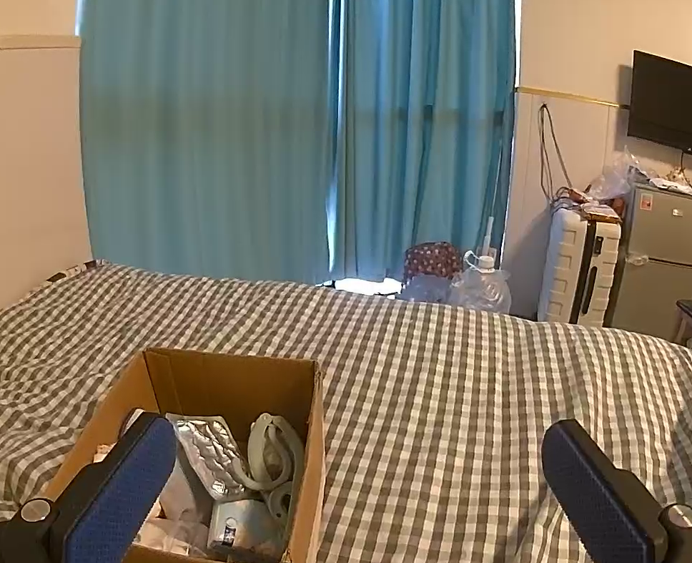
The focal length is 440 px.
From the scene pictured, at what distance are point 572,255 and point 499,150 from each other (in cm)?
71.9

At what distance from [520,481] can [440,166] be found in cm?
202.2

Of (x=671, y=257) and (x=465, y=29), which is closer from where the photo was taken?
(x=671, y=257)

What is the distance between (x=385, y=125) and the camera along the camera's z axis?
85.13 inches

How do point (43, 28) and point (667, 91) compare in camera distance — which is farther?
point (667, 91)

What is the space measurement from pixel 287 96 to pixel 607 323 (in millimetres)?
1684

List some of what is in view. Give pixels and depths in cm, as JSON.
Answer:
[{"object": "bed", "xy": [469, 383], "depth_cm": 49.2}]

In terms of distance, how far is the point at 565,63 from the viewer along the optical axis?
173.0 cm

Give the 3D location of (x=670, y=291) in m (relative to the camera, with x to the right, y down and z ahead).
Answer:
(1.390, 0.036, 1.518)

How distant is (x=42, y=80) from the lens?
619mm

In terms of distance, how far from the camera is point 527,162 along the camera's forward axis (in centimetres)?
194.9

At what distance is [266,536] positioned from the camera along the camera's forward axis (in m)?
0.291

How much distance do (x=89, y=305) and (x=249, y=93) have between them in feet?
3.429

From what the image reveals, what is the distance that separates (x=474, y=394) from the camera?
1.567ft

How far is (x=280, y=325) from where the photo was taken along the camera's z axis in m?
0.609

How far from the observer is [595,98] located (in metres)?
1.724

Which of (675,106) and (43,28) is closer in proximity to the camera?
(43,28)

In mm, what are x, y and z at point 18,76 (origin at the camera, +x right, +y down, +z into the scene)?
(-590, -370, 565)
